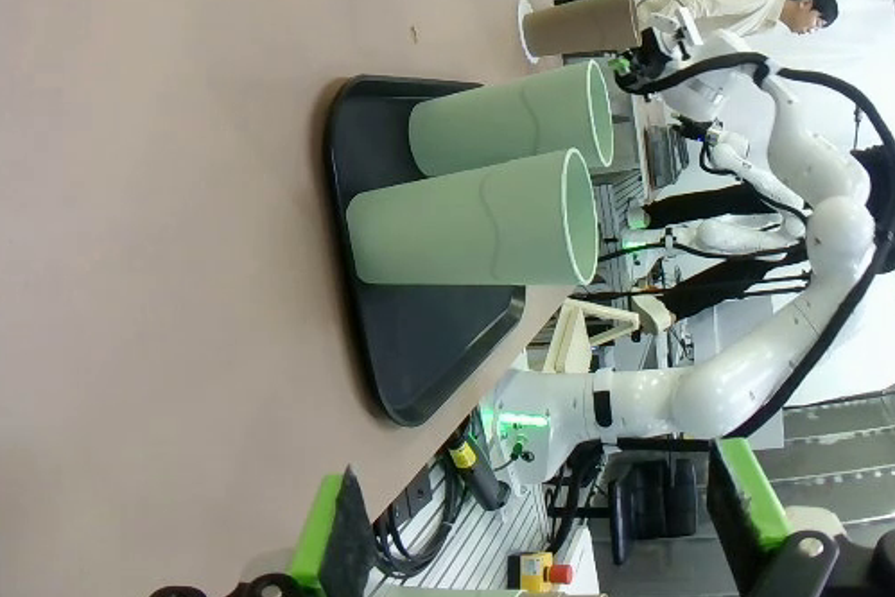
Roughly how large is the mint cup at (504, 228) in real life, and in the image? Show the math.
Actual span: about 16.3 cm
Edge pixels: (354, 254), (596, 213)
Span in the image = sqrt((596 - 354)^2 + (254 - 213)^2) = 245 px
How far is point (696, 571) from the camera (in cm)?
293.8
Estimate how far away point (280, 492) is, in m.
0.323
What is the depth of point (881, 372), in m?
3.030
